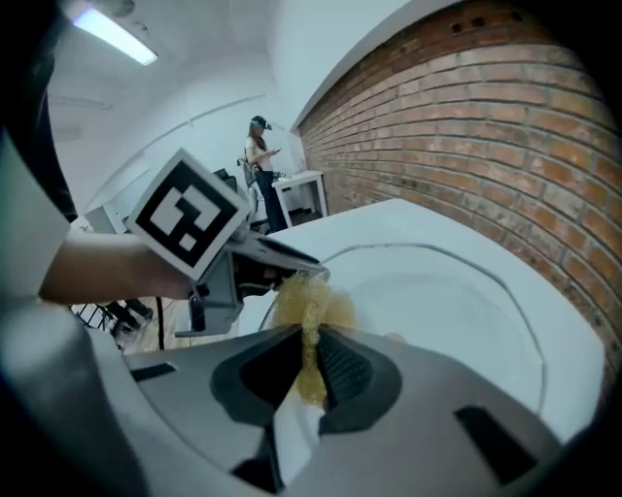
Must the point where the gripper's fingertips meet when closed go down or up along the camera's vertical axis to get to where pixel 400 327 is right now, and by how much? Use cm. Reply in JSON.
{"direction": "down", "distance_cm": 4.9}

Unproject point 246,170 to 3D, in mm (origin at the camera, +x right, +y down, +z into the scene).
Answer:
(-796, -993, 1581)

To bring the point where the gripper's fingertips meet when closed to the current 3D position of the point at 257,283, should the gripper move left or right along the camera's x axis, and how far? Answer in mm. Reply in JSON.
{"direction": "left", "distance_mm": 42}

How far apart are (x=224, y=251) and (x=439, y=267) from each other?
1.085 feet

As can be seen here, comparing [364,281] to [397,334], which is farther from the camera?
[364,281]

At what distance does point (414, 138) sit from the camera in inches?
17.01

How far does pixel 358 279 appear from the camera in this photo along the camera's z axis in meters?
0.255

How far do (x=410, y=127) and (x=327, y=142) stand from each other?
946 millimetres

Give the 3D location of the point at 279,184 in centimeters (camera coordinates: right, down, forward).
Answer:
(-35.8, -74.1, 153.5)

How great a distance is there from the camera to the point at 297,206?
2.582 m

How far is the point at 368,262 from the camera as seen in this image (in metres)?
0.282

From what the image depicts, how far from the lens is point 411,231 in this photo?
1.106 ft

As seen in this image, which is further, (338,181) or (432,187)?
(338,181)

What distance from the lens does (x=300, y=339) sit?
0.102 metres

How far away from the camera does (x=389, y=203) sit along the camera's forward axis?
50.0 cm

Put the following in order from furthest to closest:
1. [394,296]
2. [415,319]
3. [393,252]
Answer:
[393,252]
[394,296]
[415,319]

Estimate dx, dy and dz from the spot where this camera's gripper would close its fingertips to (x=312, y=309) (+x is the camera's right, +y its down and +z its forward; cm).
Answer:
(0.8, -0.8, 0.5)

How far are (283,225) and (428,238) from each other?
185.5 cm

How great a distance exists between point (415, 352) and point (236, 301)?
12.2 centimetres

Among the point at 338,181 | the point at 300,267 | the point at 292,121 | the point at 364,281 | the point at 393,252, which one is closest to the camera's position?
the point at 300,267

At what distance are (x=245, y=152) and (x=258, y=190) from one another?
505mm

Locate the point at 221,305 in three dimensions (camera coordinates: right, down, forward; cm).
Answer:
(-7.1, 4.2, 10.2)

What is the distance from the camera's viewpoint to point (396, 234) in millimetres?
339

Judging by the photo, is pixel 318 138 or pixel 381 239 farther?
pixel 318 138

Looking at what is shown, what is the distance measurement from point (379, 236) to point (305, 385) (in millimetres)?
337

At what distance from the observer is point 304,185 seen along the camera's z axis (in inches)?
91.61

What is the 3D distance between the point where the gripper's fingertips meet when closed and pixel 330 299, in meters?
0.028
